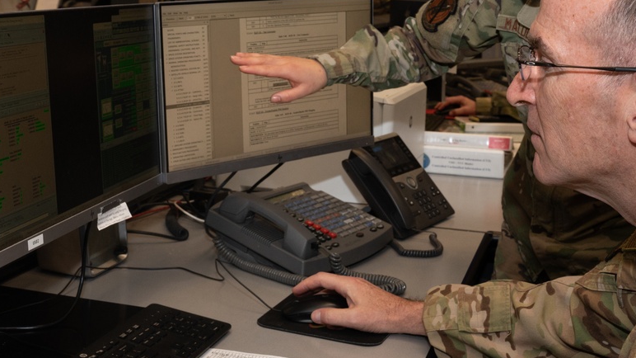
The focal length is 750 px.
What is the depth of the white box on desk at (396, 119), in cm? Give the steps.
Edge pixels: (423, 83), (422, 164)
True size parallel to the image plane: about 20.6 cm
Size in the image = sqrt((423 - 422)^2 + (164 - 83)^2) = 81 px
Depth = focal length * true size / size in the image = 750 * 20.6 / 81 = 190.7 cm
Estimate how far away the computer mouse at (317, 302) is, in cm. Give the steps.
Edge pixels: (287, 318), (340, 294)
True size parallel to the image plane: about 8.9 cm
Size in the image = sqrt((340 - 287)^2 + (318 - 294)^2) = 58 px
Depth = focal length * true size / size in the image = 750 * 8.9 / 58 = 115.1 cm
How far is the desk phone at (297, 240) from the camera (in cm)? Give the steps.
Edge pixels: (225, 197), (367, 258)
True size parallel to the image plane: about 28.9 cm
Size in the image = sqrt((367 - 225)^2 + (258 - 197)^2) = 155 px
Depth = focal length * true size / size in the image = 750 * 28.9 / 155 = 139.8 cm
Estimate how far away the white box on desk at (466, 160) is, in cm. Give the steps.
Edge pixels: (423, 157), (507, 164)
True size parallel to the image plane: about 23.1 cm
Size in the image = sqrt((507 - 423)^2 + (164 - 157)^2) = 84 px
Depth = focal length * true size / size in the image = 750 * 23.1 / 84 = 206.2 cm
